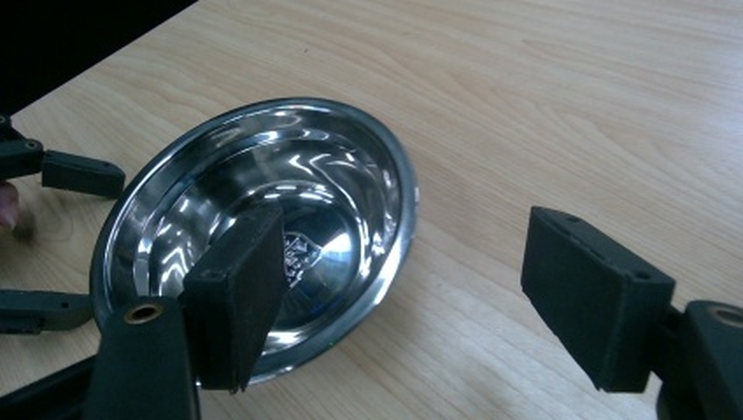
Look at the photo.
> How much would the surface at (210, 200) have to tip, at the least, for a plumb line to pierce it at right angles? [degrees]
45 degrees
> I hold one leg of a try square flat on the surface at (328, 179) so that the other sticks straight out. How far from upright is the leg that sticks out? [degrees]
53 degrees
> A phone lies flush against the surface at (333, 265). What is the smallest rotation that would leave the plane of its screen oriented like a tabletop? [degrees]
5 degrees
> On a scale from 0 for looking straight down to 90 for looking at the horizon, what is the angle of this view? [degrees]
37 degrees
